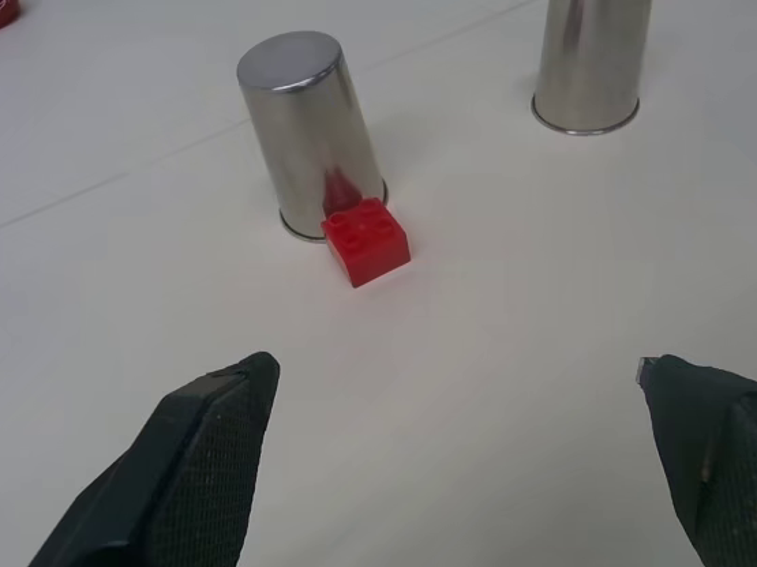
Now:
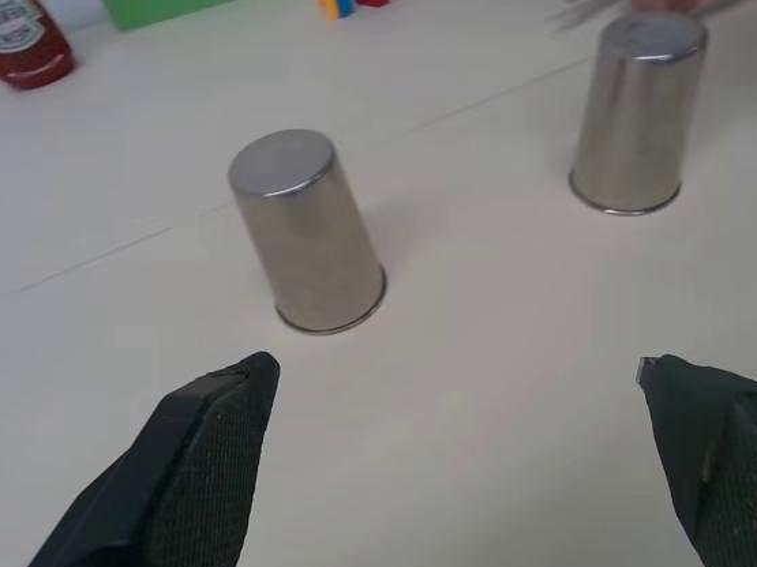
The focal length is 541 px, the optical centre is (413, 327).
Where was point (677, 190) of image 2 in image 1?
[635, 108]
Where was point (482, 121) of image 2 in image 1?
[446, 54]
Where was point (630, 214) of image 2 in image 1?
[591, 134]
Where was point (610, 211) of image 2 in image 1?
[572, 133]
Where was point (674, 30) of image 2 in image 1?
out of view
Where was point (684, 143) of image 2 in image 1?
[640, 62]
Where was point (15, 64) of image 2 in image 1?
out of view
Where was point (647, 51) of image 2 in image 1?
out of view
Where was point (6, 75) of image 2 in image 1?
out of view
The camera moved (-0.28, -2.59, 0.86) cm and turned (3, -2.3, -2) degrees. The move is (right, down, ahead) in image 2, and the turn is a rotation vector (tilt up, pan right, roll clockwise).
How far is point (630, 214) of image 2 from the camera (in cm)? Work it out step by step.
In image 1: (591, 134)
Lens distortion: small
Corrected for the turn = (591, 134) rotated by (-3, 2.3, 2) degrees = (618, 170)
Disparity in y = 170 - 214 = -44 px
Pixels from centre = 170 - 327 = -157 px
Depth = (focal length * move down - pixels from centre * move ahead) / disparity = (541 * (-2.59) - (-157) * 0.86) / (-44) = (-1401.19 - (-135.02)) / (-44) = -1266.17 / (-44) = 28.8 cm
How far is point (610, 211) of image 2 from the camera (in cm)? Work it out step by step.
In image 1: (572, 133)
Lens distortion: small
Corrected for the turn = (572, 133) rotated by (-3, 2.3, 2) degrees = (599, 168)
Disparity in y = 168 - 211 = -43 px
Pixels from centre = 168 - 327 = -159 px
Depth = (focal length * move down - pixels from centre * move ahead) / disparity = (541 * (-2.59) - (-159) * 0.86) / (-43) = (-1401.19 - (-136.74)) / (-43) = -1264.45 / (-43) = 29.4 cm
